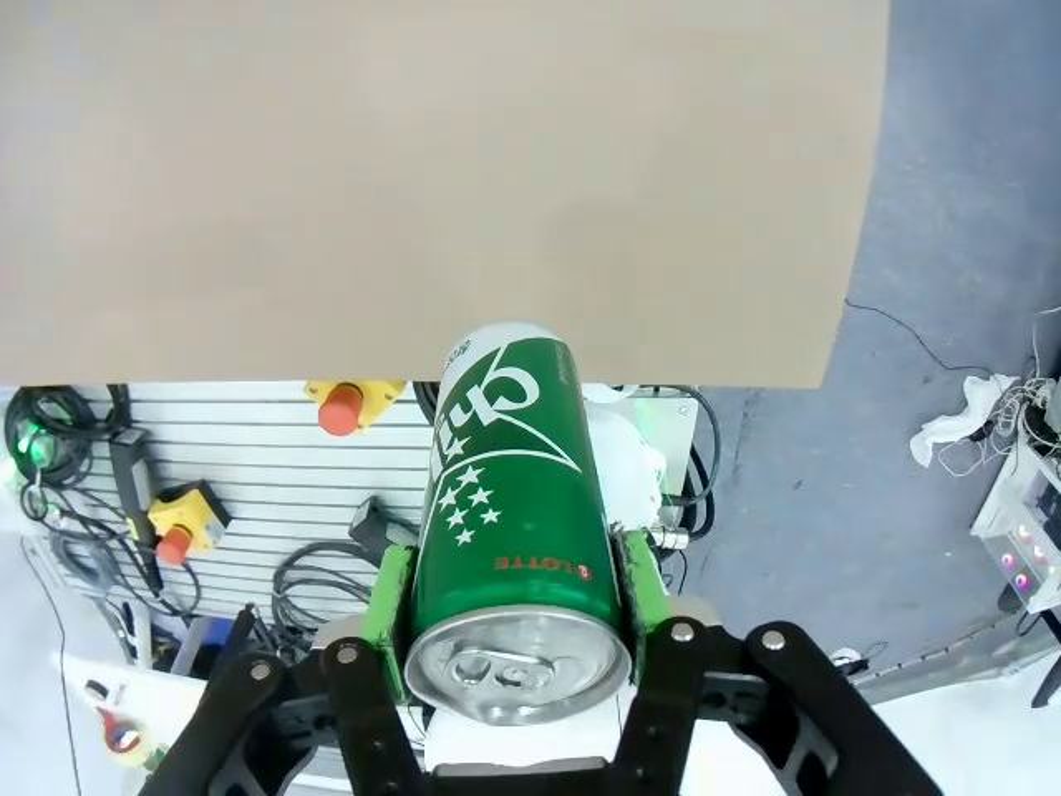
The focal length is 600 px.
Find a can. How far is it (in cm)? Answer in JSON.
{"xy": [518, 645], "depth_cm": 11.3}
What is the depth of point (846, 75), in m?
0.322
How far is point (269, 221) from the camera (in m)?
0.381
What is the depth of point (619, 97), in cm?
34.0
